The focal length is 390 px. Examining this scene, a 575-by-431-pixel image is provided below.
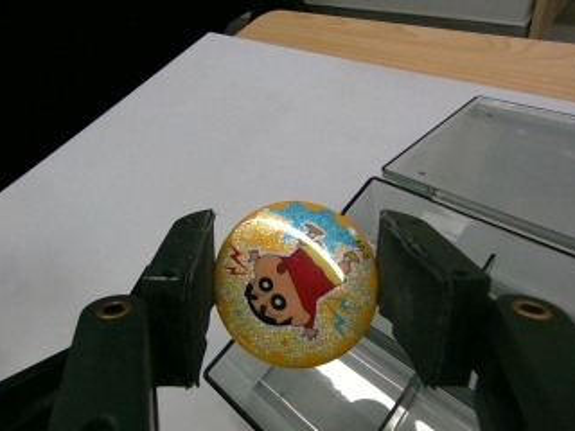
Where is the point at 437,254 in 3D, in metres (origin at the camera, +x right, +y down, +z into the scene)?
(0.029, 0.007, 0.077)

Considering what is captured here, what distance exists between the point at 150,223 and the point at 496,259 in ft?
0.72

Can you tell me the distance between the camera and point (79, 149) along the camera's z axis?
368 millimetres

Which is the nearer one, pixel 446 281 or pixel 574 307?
pixel 446 281

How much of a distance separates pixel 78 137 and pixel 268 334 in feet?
1.25

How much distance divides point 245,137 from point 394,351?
0.20m

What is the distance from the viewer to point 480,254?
18.5cm

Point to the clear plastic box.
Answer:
(511, 270)

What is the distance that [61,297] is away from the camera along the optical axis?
25.6cm

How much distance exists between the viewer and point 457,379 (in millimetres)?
73

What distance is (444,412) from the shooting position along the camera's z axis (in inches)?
6.46

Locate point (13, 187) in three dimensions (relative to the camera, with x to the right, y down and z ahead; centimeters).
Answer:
(-26.4, -2.7, 35.7)

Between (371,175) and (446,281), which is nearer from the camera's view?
(446,281)

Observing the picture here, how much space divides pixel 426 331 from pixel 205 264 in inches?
1.83

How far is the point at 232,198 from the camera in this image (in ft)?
0.91

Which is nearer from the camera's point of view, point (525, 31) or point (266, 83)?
point (266, 83)

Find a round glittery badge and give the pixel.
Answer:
(295,284)

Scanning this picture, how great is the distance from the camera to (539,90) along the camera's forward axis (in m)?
0.30

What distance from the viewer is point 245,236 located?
93 millimetres
